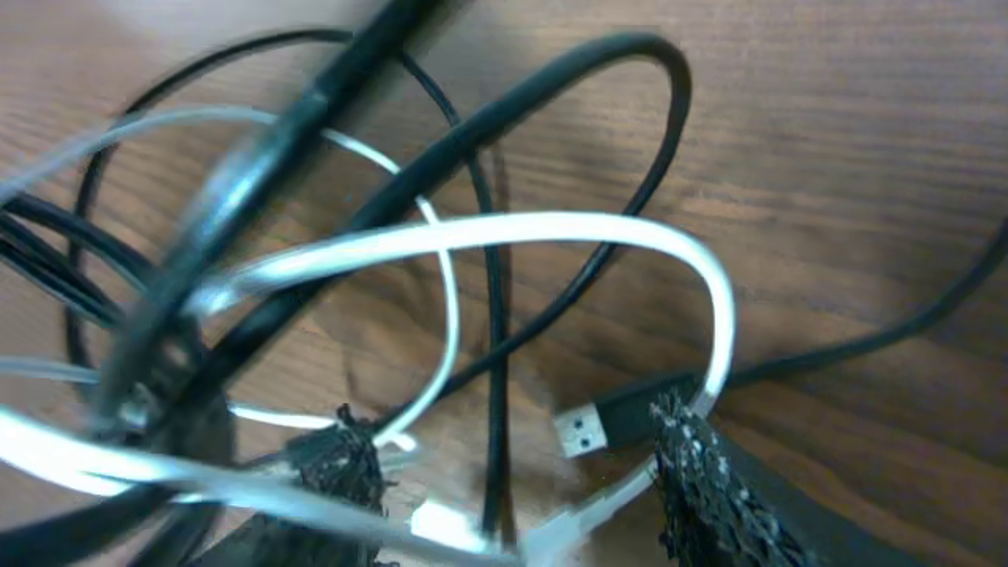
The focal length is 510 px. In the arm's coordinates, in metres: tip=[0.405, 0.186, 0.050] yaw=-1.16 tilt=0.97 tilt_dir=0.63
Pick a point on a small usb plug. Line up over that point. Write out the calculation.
Small usb plug: at (586, 426)
Spot straight below the gripper: (560, 501)
Error right in the image ~ 0.009 m
Error up in the image ~ 0.020 m
Image right, in the arm's axes = (cos(yaw), sin(yaw)) = (cos(-1.16), sin(-1.16)) = (0.399, -0.917)
Image up, in the arm's axes = (-sin(yaw), cos(yaw)) = (0.917, 0.399)
Move = error right * image right + error up * image up = 0.009 * (0.399, -0.917) + 0.020 * (0.917, 0.399) = (0.022, 0.000) m
New position = tip + move = (0.405, 0.186) + (0.022, 0.000) = (0.427, 0.186) m
Distance to move = sqrt(0.022**2 + 0.000**2) = 0.022 m
Lined up already (within 0.02 m)? 0.022 >= 0.02, so no
